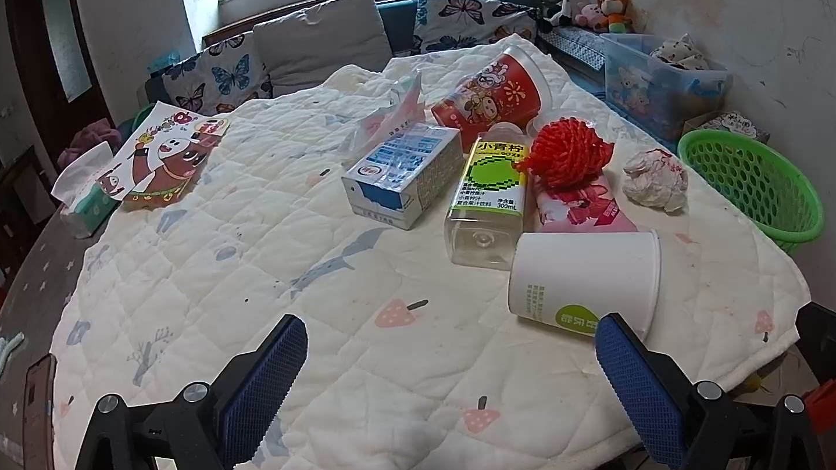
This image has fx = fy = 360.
Looking at the plastic bin at (657, 95) and the tissue pack at (399, 179), the camera sits closer to the tissue pack.
Looking at the pink wrapper and the white paper cup at (567, 279), the camera sits closer to the white paper cup.
The tissue pack at (399, 179) has a width of 7.3 centimeters.
